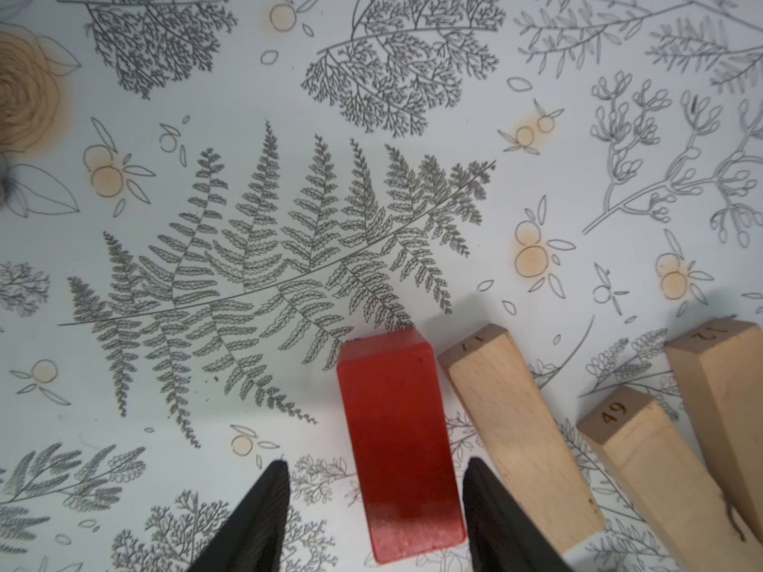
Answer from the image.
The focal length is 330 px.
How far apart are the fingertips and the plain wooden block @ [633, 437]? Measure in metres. 0.094 metres
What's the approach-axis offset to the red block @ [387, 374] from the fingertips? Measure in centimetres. 1.2 centimetres
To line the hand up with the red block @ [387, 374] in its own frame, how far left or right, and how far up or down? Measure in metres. 0.005 metres to the right and 0.024 metres up
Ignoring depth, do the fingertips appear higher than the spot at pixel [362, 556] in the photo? yes
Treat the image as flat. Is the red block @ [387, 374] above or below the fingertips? above
